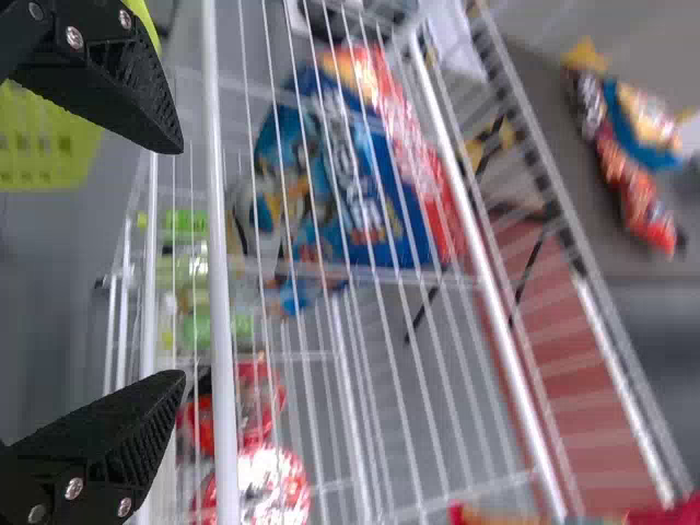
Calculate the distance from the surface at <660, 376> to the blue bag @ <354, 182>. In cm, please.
271.2 cm
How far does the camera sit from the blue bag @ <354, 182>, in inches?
17.3 in
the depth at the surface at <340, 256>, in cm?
43.2 cm
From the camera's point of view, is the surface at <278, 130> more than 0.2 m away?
yep
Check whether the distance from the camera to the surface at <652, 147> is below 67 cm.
nope
